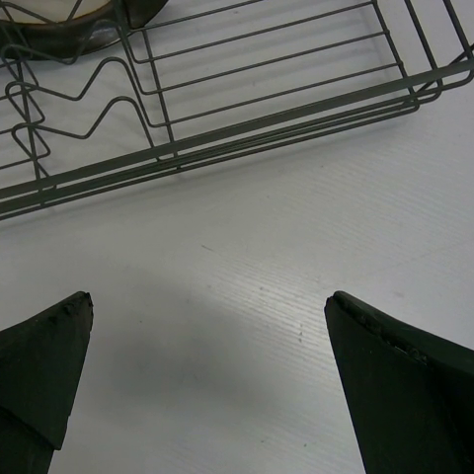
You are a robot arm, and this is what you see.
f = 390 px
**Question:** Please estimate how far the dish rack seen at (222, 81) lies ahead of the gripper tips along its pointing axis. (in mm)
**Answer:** Approx. 236 millimeters.

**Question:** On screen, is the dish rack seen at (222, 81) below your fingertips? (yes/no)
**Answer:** No.

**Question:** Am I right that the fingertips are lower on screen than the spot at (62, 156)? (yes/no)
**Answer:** Yes.

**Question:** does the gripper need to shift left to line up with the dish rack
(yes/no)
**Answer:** no

